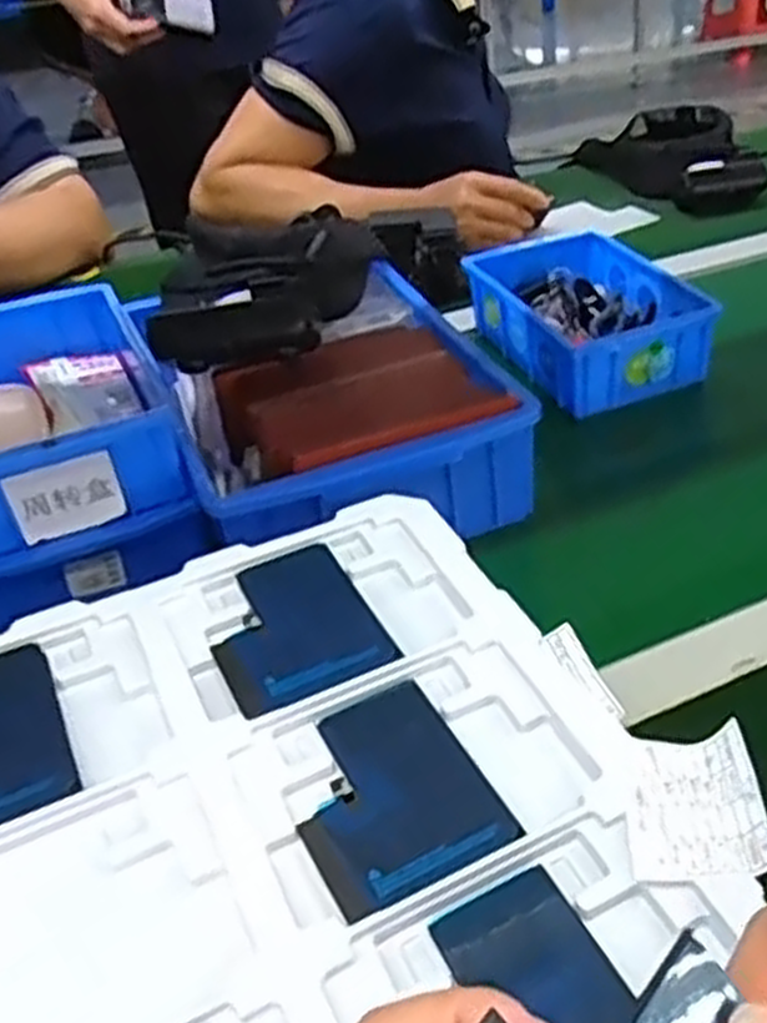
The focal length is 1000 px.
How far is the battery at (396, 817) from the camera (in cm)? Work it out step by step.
Edge pixels: (305, 847), (471, 758)
Real size ≈ 7.0 cm
Apparent size = √((471 - 305)² + (847 - 758)²) = 188 px
Distance = focal length × real size / apparent size = 1000 × 7.0 / 188 = 37.2 cm
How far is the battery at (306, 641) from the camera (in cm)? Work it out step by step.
Edge pixels: (215, 660), (363, 598)
Real size ≈ 7.1 cm
Apparent size = √((363 - 215)² + (660 - 598)²) = 160 px
Distance = focal length × real size / apparent size = 1000 × 7.1 / 160 = 44.4 cm
